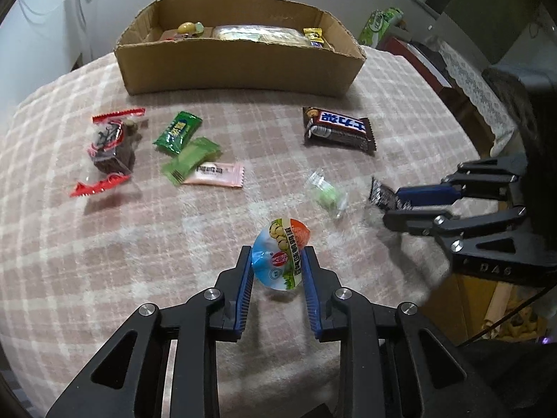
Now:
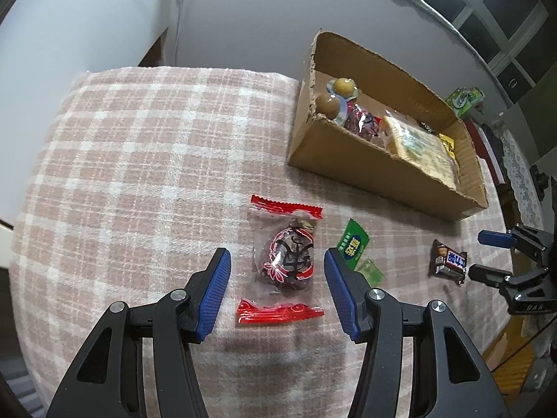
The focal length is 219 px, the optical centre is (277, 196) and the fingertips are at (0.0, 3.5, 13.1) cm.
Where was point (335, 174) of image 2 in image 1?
[163, 85]
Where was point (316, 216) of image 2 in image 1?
[139, 115]
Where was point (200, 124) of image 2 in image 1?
[78, 98]
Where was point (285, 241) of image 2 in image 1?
[101, 132]
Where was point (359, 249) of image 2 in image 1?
[185, 129]
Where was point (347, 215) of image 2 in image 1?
[179, 110]
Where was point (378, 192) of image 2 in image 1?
[214, 86]
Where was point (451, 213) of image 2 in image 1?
[319, 78]
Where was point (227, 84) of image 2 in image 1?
[98, 67]
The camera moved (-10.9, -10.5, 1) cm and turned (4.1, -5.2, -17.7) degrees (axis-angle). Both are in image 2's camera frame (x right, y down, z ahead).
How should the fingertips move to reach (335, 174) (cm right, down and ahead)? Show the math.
Same point in image 1: (163, 85)
Lens distortion: too large to triangulate
Depth ≈ 17.9 cm
Right of the camera ≈ 4.9 cm
Down from the camera ≈ -1.8 cm
Offset = (right, down, depth) − fingertips = (4.9, -1.8, 17.9) − (0.0, 3.5, 13.1) = (4.9, -5.3, 4.8) cm
Between the fingers? no
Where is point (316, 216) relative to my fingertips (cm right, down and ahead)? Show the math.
Same point in image 1: (139, 115)
Lens distortion: too large to triangulate
Depth ≈ 15.9 cm
Right of the camera = (x − centre x) × depth ÷ focal length = (316 − 277) × 15.9 ÷ 219 = 2.8 cm
Down from the camera = (y − centre y) × depth ÷ focal length = (216 − 196) × 15.9 ÷ 219 = 1.5 cm
Offset = (right, down, depth) − fingertips = (2.8, 1.5, 15.9) − (0.0, 3.5, 13.1) = (2.8, -2.0, 2.8) cm
Between the fingers? no
